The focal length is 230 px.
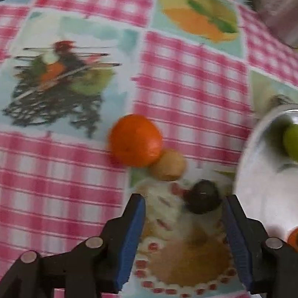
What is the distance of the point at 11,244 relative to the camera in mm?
128

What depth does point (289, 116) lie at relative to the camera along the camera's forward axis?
0.653 ft

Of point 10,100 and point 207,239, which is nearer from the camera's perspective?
point 10,100

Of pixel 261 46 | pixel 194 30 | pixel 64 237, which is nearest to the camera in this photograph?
pixel 64 237

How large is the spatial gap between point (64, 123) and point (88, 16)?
108 mm

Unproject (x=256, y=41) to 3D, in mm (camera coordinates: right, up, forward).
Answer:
(138, 141, 248)

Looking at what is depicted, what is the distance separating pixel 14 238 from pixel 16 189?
3.5 centimetres

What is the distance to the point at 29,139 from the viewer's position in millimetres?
150

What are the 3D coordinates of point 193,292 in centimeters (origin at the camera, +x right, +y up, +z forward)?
(3.2, -11.8, 15.6)

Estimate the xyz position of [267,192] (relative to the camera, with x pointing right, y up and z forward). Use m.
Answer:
(0.116, -0.045, 0.199)

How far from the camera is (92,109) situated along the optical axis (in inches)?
6.64

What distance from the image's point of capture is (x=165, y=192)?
171mm

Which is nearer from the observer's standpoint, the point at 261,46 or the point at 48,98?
the point at 48,98

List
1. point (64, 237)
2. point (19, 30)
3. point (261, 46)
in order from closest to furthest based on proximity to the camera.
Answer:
point (64, 237) < point (19, 30) < point (261, 46)

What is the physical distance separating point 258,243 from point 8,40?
230 mm

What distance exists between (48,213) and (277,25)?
361 millimetres

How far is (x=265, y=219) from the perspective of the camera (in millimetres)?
192

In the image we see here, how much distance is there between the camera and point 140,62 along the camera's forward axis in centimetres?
19.0

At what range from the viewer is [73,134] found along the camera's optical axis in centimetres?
16.1

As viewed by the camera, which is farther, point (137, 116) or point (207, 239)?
point (207, 239)

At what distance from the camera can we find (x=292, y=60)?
268mm

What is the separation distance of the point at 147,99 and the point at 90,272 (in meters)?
0.15

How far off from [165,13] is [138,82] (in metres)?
0.10
